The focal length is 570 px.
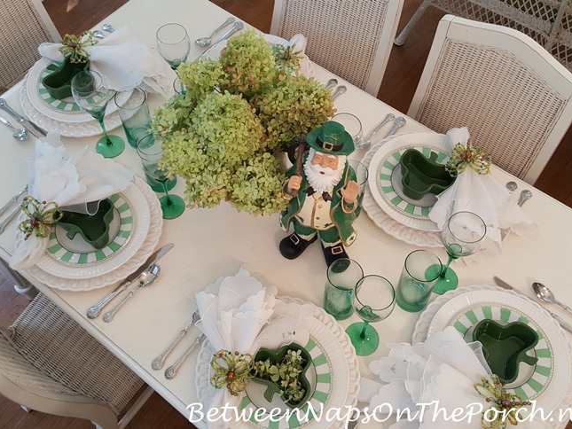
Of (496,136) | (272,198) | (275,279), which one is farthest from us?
(496,136)

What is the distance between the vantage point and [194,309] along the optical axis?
1399 millimetres

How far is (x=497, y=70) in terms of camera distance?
1.59 meters

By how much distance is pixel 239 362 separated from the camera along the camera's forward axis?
119cm

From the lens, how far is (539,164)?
1.65m

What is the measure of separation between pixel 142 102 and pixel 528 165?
1122 mm

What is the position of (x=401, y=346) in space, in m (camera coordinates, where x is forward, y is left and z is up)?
(1.25, -0.25, -0.29)

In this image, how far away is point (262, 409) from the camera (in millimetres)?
1226

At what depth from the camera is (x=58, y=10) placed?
3160mm

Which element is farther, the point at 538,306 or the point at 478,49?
the point at 478,49

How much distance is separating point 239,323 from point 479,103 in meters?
0.99

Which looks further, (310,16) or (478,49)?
(310,16)

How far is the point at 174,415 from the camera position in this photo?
2.07m

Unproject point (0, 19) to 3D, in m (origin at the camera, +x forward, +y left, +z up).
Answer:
(1.97, 0.98, 0.67)

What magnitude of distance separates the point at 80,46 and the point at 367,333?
116cm

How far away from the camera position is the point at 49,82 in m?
1.68

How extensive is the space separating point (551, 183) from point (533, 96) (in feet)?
3.88

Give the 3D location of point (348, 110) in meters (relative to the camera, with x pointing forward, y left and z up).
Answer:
(1.71, -0.19, 0.31)

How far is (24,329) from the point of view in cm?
168

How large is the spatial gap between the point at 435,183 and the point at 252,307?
608 mm

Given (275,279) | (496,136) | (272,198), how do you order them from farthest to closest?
(496,136) → (275,279) → (272,198)

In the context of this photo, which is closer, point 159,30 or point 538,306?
point 538,306

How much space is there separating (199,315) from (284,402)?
0.97ft
